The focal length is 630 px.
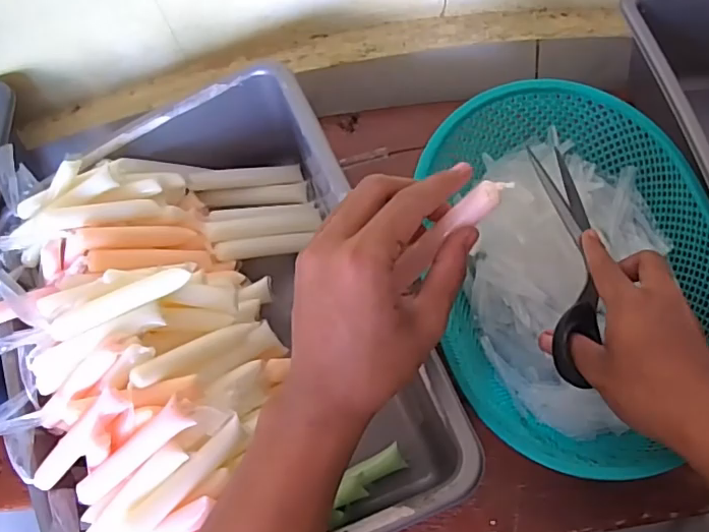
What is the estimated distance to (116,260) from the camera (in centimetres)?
47.1

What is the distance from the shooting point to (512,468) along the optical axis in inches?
17.93

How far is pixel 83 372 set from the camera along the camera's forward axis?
1.302 feet

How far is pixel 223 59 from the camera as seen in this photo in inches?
24.40

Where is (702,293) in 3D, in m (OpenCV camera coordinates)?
(0.270, 0.012, 0.433)

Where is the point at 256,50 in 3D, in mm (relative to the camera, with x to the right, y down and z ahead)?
(-103, -227, 620)

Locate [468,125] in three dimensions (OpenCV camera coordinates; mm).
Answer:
(89, -115, 490)

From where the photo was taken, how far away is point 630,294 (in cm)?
36.0

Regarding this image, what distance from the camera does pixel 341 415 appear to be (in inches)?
12.41

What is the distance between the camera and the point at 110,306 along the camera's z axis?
0.41m

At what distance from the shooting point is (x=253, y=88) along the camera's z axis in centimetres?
51.3

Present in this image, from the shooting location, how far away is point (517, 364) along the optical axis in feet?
1.53
